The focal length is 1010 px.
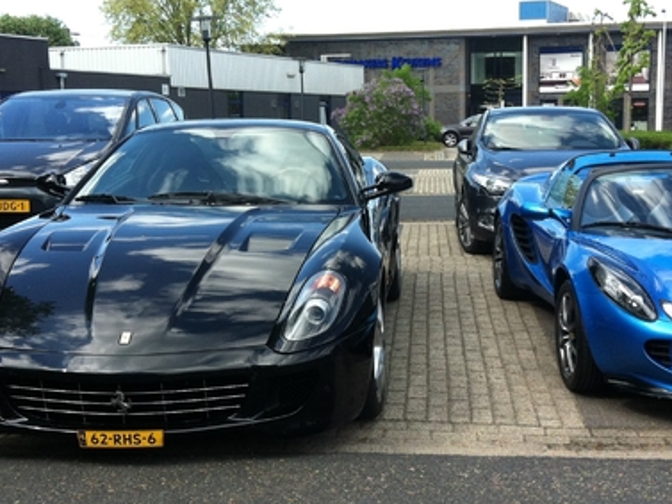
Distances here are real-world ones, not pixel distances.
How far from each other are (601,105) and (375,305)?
30.9 m

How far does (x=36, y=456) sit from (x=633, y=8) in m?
31.5

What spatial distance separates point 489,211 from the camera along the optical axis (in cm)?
1005

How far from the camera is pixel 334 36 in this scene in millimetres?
70943

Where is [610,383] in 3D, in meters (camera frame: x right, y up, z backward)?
(1.42, -0.68, -5.13)

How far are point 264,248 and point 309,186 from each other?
3.52 ft

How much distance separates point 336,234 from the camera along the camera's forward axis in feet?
16.4

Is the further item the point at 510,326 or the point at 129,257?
the point at 510,326

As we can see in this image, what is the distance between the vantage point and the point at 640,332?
476 centimetres

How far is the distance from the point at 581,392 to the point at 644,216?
1247 mm

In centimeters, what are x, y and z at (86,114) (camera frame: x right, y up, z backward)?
(-269, 148, -1105)

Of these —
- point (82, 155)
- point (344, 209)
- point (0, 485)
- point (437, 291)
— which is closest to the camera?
point (0, 485)

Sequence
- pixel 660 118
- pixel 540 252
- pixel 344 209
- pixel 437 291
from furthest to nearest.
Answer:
1. pixel 660 118
2. pixel 437 291
3. pixel 540 252
4. pixel 344 209

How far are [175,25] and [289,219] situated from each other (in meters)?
59.2

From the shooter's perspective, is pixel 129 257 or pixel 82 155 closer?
pixel 129 257

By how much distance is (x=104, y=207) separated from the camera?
554cm

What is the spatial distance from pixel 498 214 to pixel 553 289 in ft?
6.51

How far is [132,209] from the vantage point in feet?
17.8

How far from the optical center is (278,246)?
15.7 feet

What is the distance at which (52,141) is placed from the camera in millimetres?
10561

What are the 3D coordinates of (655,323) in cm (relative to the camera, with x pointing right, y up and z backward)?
(153, -34, -474)

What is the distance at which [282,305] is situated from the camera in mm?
4328

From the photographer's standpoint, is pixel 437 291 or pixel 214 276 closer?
pixel 214 276
